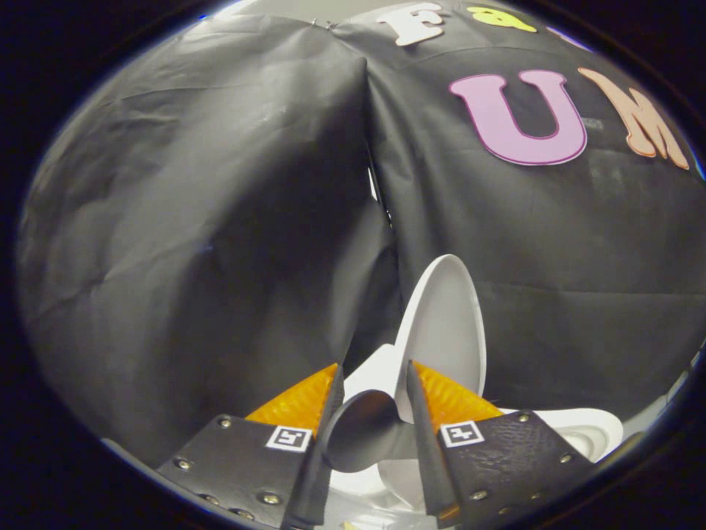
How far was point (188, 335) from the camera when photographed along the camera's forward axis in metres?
0.26

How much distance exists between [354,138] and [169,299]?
1.695ft

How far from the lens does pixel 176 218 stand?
10.53 inches

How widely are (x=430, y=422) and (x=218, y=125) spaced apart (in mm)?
504

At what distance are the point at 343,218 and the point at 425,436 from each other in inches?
17.92

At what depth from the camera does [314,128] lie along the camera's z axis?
405 millimetres

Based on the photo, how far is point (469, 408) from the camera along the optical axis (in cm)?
7.4

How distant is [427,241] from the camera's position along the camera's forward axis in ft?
1.73

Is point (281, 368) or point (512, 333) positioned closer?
point (281, 368)

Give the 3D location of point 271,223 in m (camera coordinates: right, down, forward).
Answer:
(-0.129, -0.076, 0.363)

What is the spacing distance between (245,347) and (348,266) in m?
0.26

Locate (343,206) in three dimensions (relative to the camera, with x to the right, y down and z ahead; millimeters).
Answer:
(-20, -137, 479)

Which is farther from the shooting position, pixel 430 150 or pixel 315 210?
pixel 430 150

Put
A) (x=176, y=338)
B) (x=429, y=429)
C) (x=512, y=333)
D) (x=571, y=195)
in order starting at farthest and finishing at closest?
1. (x=512, y=333)
2. (x=571, y=195)
3. (x=176, y=338)
4. (x=429, y=429)

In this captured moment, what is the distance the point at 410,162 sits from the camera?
51.2 cm

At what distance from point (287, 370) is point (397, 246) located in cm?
38.0

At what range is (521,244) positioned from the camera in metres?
0.44

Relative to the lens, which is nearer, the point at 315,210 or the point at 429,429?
the point at 429,429

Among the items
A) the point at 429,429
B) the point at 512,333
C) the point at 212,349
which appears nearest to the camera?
the point at 429,429

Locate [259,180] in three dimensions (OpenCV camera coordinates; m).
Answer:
(-0.150, -0.153, 0.343)

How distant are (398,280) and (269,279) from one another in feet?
1.00

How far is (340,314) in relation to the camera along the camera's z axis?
0.43 m

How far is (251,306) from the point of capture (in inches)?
13.20
